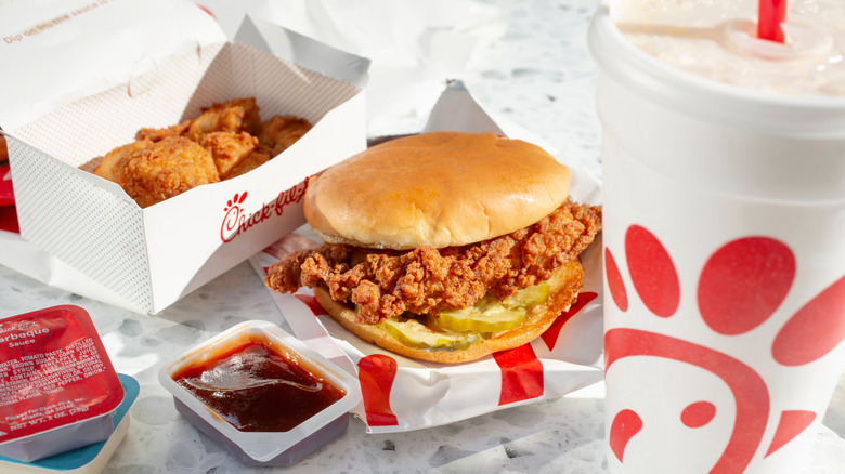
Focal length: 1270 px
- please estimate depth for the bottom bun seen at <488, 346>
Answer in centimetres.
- 48.4 cm or so.
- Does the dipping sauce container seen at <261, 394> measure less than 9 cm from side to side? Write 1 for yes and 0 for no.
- 1
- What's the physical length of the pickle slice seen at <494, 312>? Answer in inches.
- 1.7 in end to end.
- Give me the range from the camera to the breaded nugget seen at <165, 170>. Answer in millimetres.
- 541 mm or so.
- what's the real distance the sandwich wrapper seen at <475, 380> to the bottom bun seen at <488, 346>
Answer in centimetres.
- 1.8 cm
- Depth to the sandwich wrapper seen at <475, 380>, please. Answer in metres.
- Looks like 0.471 m.
